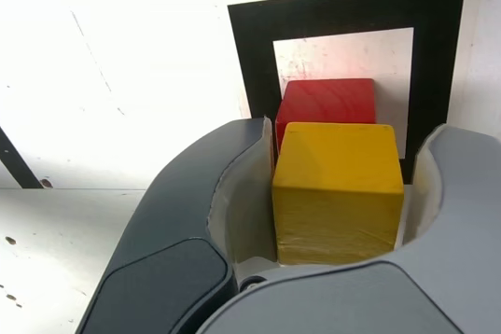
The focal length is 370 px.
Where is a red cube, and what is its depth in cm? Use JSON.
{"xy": [339, 101], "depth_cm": 15.8}
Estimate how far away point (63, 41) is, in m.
0.189
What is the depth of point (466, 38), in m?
0.153
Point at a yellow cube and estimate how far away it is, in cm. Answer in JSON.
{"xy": [337, 187], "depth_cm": 11.1}
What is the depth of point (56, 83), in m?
0.206
